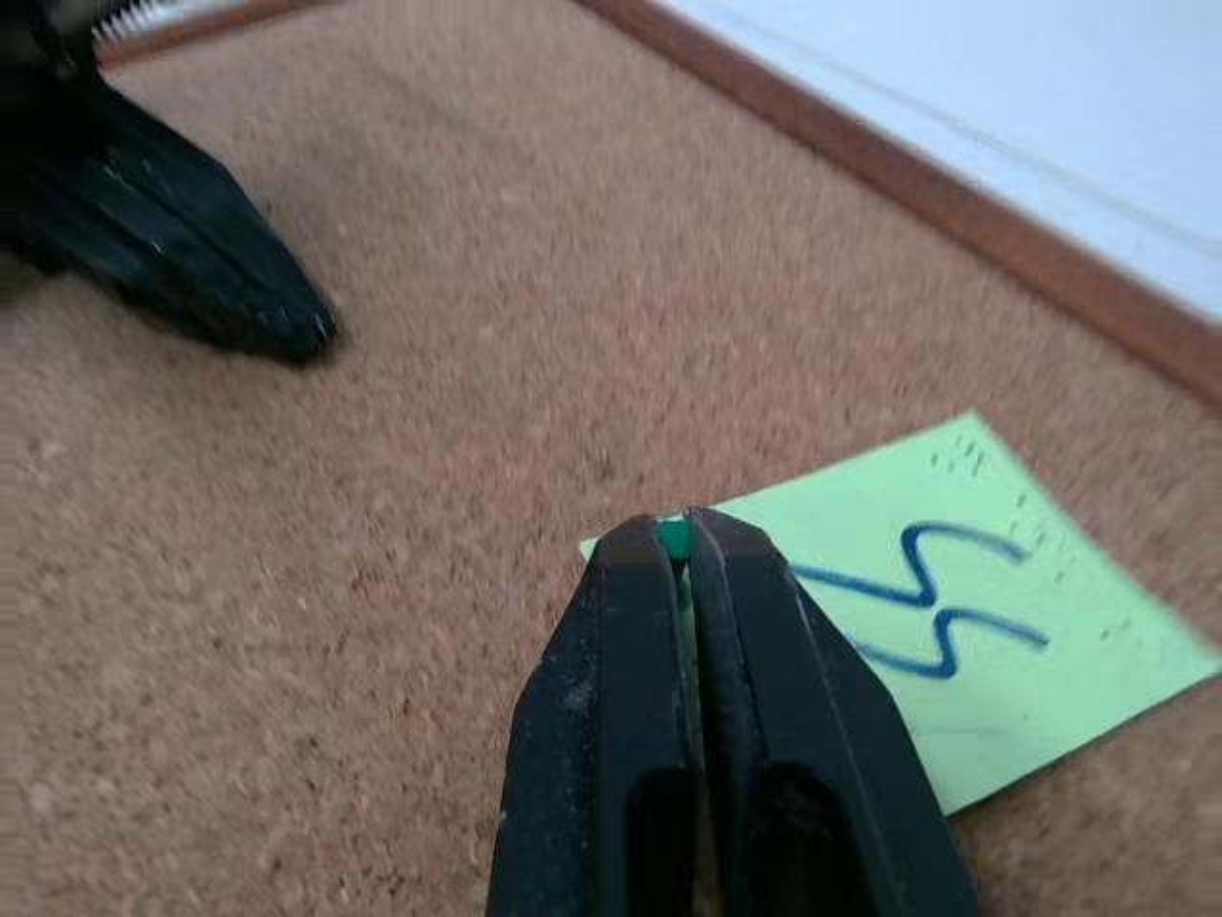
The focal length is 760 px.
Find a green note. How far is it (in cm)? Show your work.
Pixel: (1012, 640)
Opposite edges: (872, 451), (1088, 741)
Size in the image = sqrt((1088 - 872)**2 + (741 - 451)**2) = 362 px
Actual size ~ 5.2 cm
Depth = focal length * actual size / size in the image = 760 * 5.2 / 362 = 10.9 cm
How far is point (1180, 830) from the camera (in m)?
0.09
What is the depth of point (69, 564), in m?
0.12
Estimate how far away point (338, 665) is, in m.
0.11
